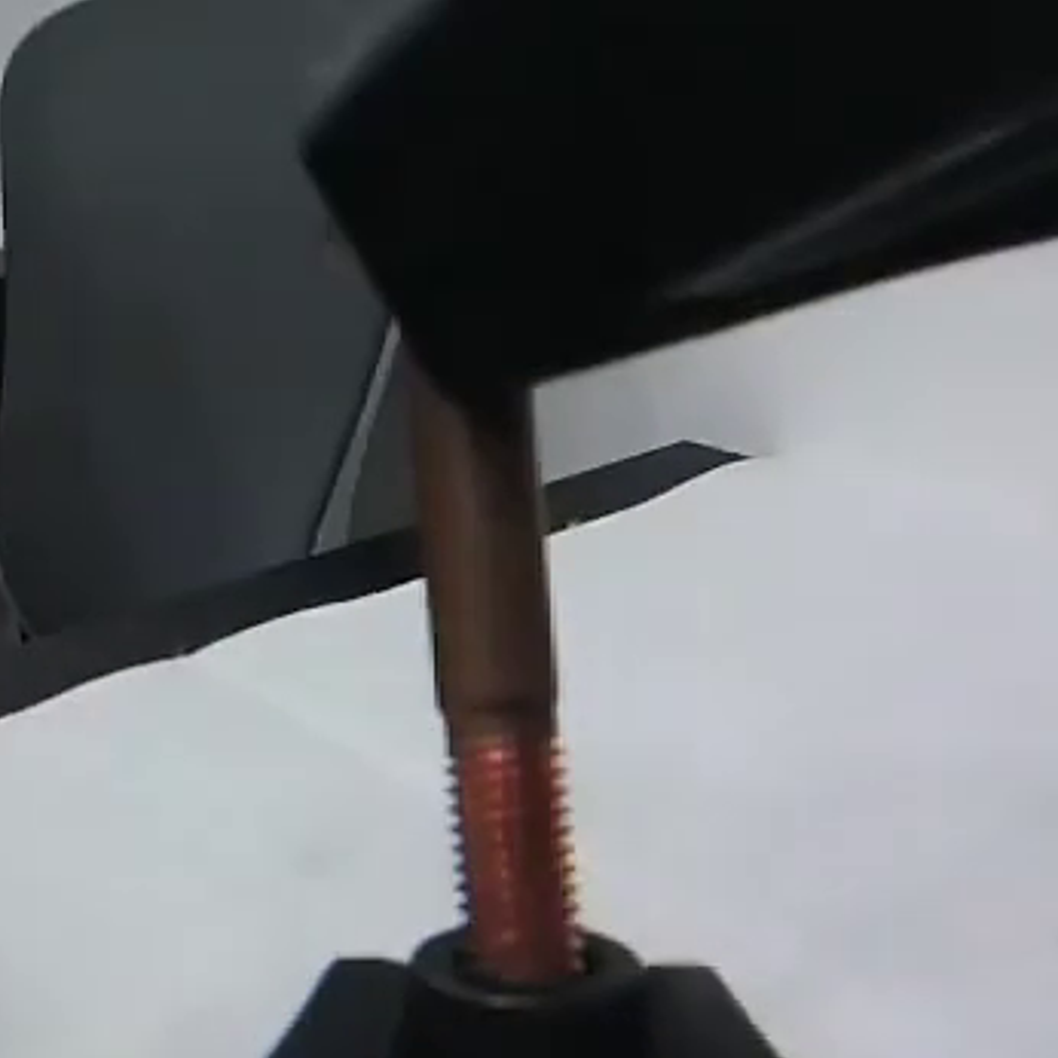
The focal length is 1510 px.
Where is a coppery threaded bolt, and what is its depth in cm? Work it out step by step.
Pixel: (478, 484)
Edges: (471, 403), (523, 982)
Apparent size = sqrt((523 - 471)^2 + (982 - 403)^2) = 581 px
Real size: about 4.0 cm
Distance from the camera = focal length * real size / apparent size = 1510 * 4.0 / 581 = 10.4 cm
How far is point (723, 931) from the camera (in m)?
0.424
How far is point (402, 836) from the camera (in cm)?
47.2
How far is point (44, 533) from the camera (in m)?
1.152
